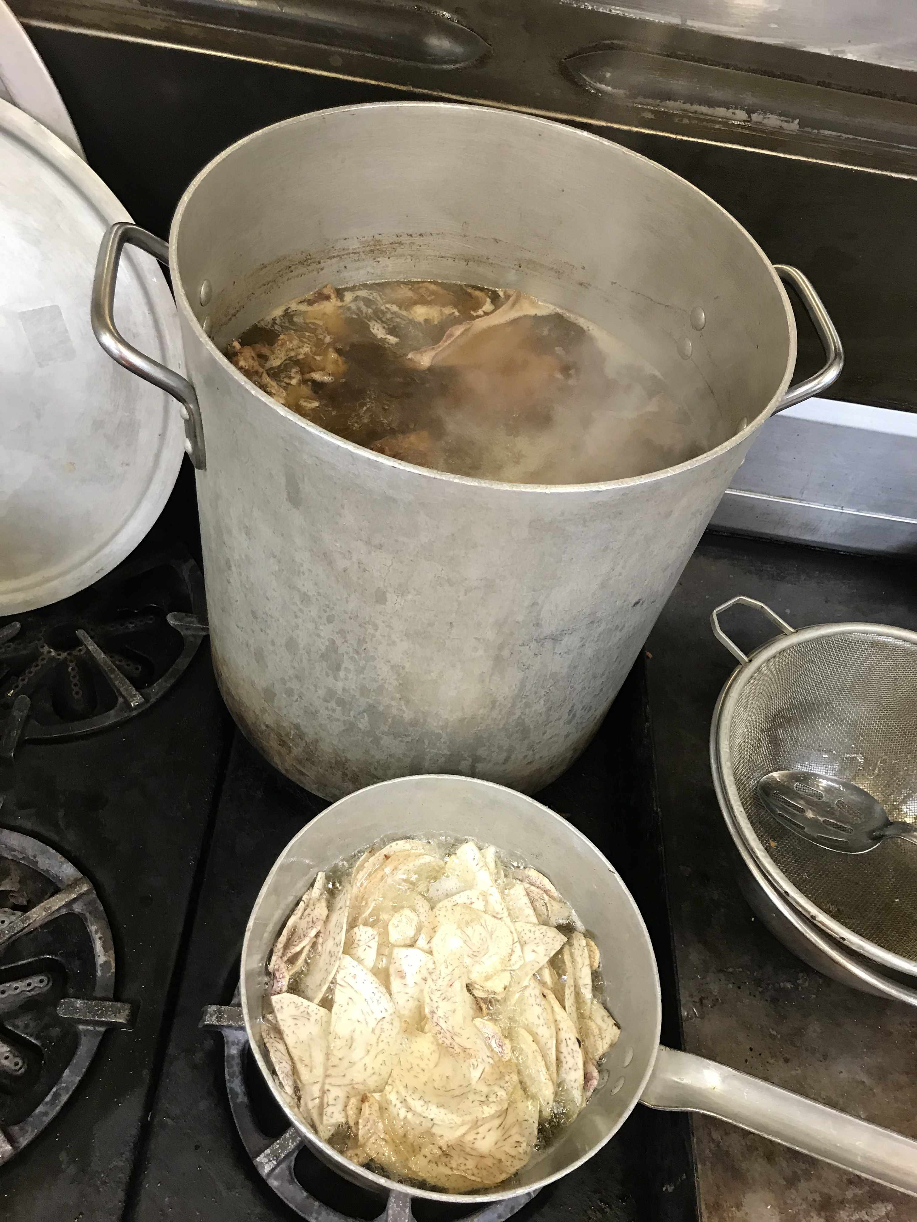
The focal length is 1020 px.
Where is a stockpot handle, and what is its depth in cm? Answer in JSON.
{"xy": [124, 346], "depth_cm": 54.8}
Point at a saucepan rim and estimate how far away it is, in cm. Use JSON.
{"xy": [331, 1151], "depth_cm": 54.1}
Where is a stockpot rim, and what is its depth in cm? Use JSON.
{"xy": [438, 473], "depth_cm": 49.7}
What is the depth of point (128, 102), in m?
0.72
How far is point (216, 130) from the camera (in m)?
0.73
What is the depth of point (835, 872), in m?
0.77
